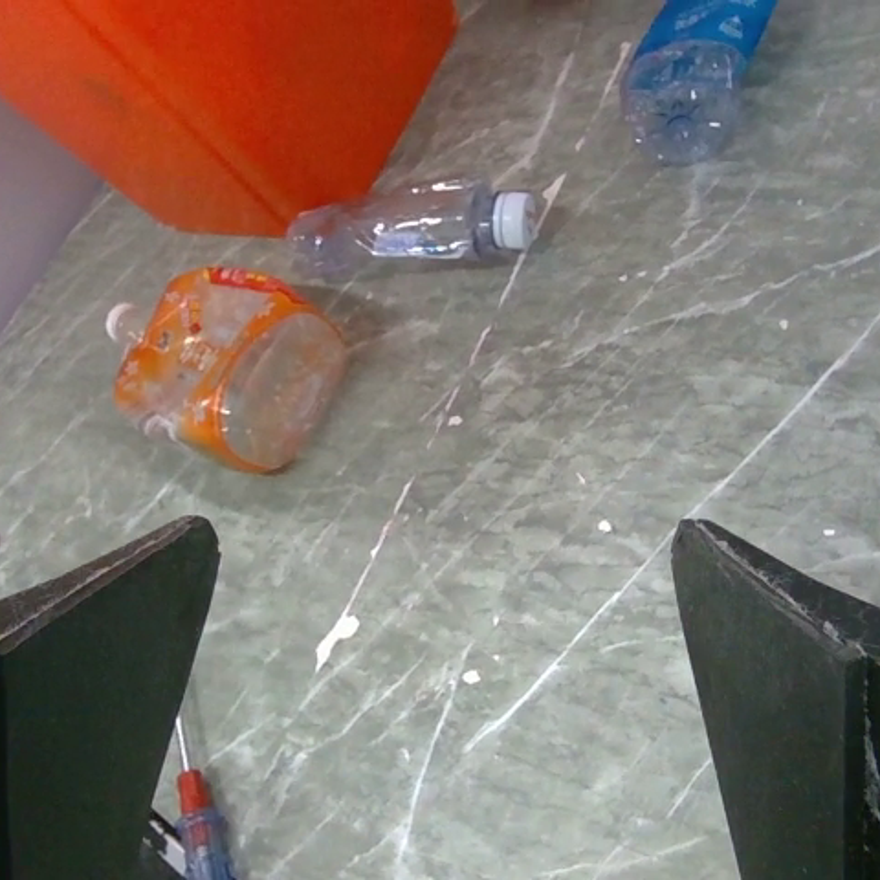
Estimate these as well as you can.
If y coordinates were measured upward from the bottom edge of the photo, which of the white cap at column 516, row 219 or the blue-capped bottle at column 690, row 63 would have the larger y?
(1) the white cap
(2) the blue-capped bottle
2
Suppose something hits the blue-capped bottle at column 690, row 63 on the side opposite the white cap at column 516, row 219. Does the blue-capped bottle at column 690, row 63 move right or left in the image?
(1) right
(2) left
2
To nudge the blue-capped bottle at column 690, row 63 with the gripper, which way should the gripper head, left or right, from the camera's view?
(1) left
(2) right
2
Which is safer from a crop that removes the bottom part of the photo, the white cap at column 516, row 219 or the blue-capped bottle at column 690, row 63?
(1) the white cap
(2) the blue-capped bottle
2
